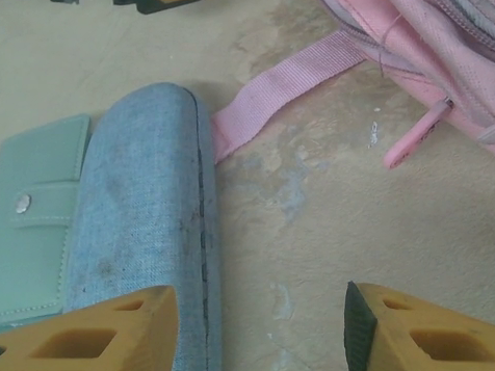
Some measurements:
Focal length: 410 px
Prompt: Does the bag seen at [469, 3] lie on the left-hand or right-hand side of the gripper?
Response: right

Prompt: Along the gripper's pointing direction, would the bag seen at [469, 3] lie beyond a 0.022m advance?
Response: yes

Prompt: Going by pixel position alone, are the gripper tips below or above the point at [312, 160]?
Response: below

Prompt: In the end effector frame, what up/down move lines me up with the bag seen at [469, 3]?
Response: 0.059m up

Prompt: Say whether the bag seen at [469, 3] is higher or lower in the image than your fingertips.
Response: higher

